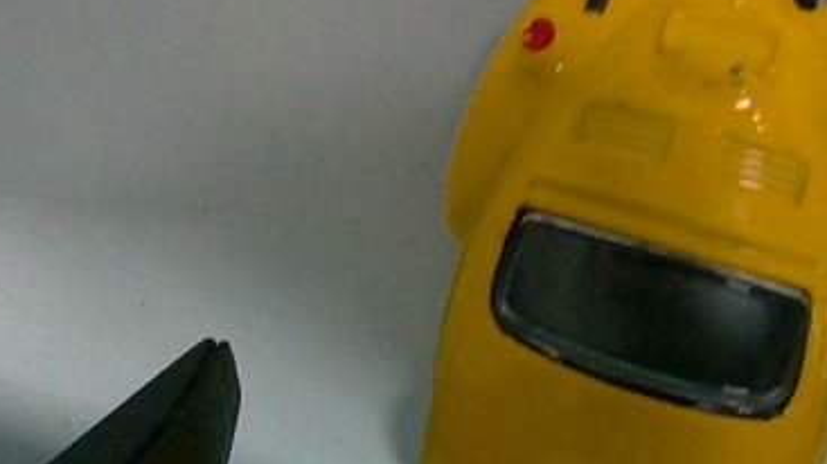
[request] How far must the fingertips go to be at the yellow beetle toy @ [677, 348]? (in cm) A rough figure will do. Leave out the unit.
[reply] 3
